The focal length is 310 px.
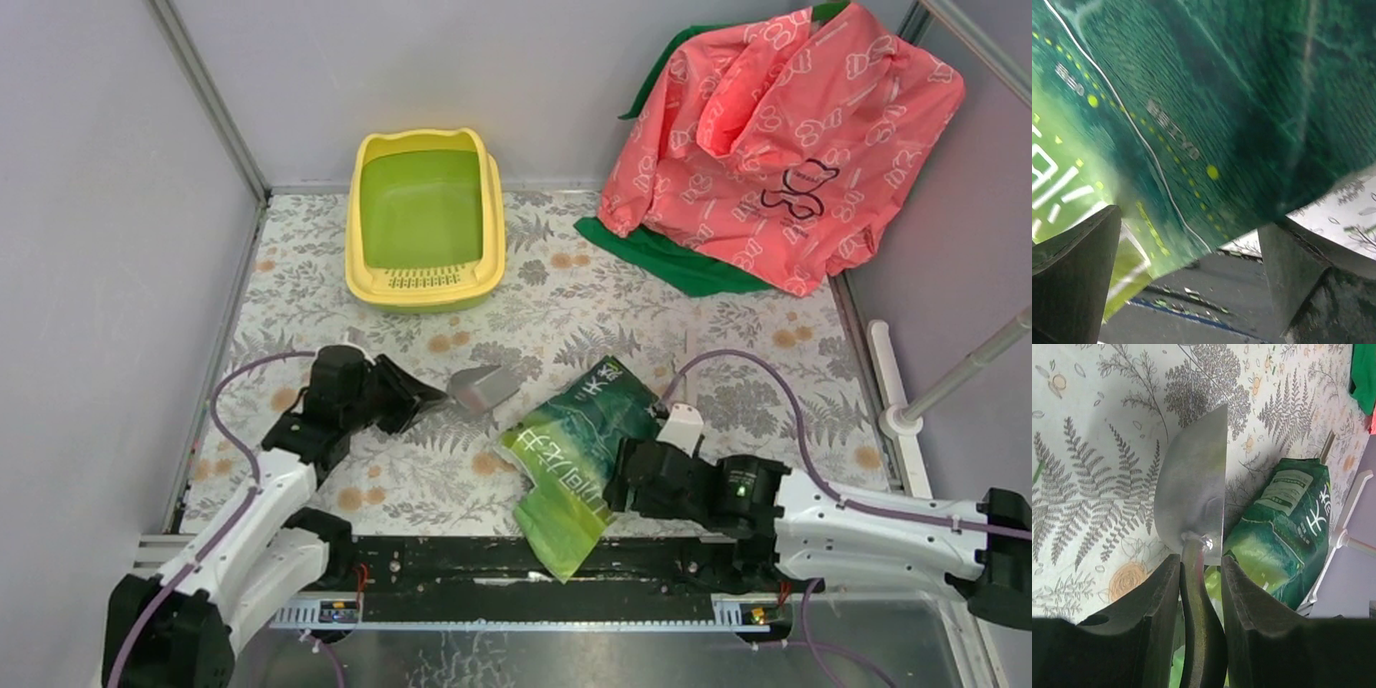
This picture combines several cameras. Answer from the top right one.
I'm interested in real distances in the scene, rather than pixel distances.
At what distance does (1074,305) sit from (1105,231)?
37 mm

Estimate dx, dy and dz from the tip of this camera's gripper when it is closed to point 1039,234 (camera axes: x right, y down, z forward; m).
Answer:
(-0.080, 0.013, 0.010)

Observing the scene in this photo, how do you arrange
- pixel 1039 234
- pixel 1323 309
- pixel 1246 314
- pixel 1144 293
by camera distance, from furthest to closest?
1. pixel 1144 293
2. pixel 1246 314
3. pixel 1039 234
4. pixel 1323 309

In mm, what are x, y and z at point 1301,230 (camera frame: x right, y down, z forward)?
(34, 21, 110)

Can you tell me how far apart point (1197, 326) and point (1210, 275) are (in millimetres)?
48

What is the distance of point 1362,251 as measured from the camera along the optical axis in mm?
173

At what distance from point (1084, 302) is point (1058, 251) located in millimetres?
23

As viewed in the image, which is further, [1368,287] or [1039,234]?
[1039,234]

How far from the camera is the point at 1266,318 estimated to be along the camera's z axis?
0.205 m

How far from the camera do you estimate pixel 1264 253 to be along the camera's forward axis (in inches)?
5.42

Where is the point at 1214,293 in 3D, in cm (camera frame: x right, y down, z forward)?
(0.7, 8.4, 21.3)

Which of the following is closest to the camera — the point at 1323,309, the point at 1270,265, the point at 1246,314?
the point at 1323,309

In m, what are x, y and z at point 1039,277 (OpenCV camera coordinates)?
(-0.038, 0.025, 0.070)

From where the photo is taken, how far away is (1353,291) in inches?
2.51

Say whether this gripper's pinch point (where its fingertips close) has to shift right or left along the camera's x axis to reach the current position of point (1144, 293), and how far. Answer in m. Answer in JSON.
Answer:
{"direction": "left", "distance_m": 0.038}

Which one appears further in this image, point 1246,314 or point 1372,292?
point 1246,314

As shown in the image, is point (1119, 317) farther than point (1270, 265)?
Yes

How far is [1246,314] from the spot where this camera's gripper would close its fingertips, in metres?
0.104

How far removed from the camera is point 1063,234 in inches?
4.05

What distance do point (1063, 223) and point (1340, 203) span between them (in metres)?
0.146

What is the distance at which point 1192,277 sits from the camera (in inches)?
8.50

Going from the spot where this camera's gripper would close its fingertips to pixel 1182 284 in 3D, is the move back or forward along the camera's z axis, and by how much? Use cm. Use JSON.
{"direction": "forward", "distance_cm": 7.1}

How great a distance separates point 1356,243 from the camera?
0.566ft

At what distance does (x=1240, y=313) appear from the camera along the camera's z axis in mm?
211

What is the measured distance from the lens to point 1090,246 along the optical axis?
10.5 cm

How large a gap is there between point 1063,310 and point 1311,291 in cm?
6.9

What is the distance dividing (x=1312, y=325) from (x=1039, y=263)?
0.075 metres
